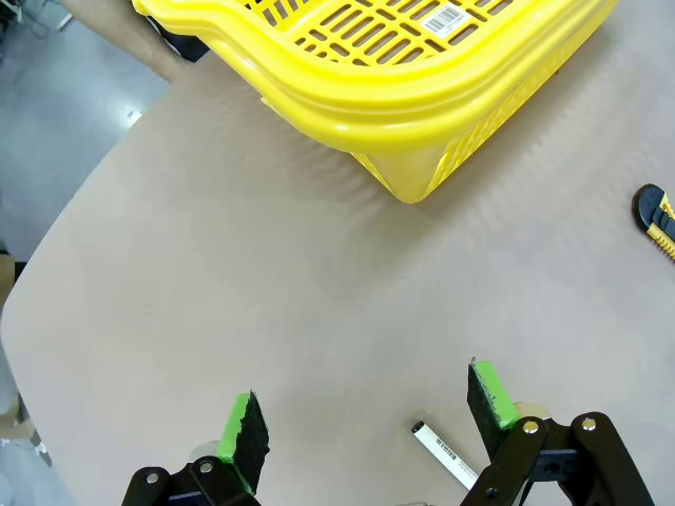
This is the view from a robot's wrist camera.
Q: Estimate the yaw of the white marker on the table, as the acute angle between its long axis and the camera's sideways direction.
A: About 47°
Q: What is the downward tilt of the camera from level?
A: About 76°
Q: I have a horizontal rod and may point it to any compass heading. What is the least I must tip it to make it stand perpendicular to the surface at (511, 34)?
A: About 83°
